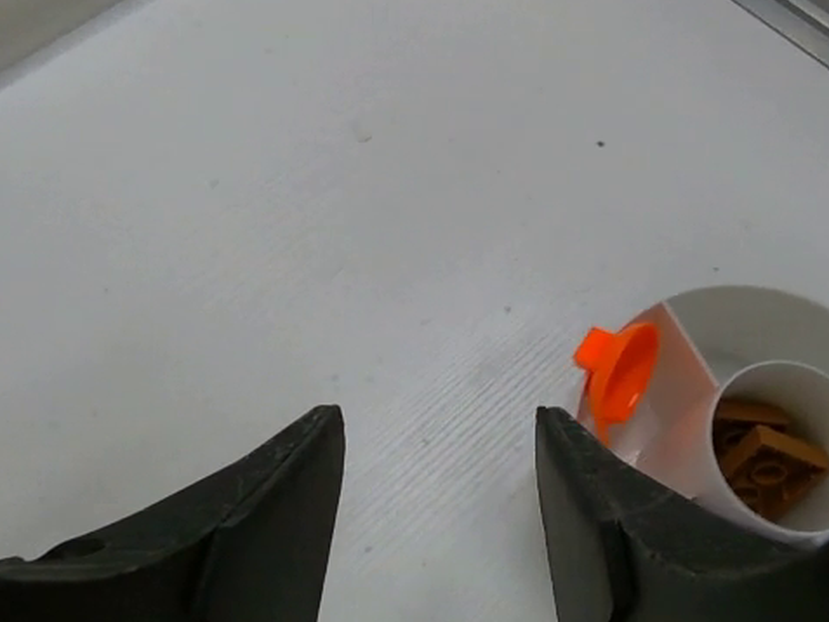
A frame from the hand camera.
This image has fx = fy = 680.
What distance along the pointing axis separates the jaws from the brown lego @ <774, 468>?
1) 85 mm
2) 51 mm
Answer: 2
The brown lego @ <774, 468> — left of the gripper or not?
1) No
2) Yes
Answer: 1
